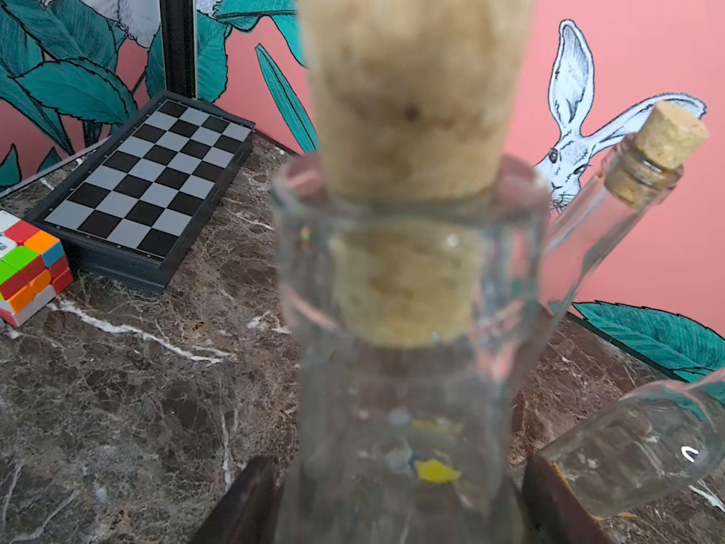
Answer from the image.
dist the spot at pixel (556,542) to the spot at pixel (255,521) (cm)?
Roughly 5.4 cm.
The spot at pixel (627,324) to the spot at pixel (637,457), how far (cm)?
Just about 37.2 cm.
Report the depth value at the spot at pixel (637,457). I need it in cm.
Maybe 25.2 cm.
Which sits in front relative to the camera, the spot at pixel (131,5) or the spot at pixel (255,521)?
The spot at pixel (255,521) is closer to the camera.
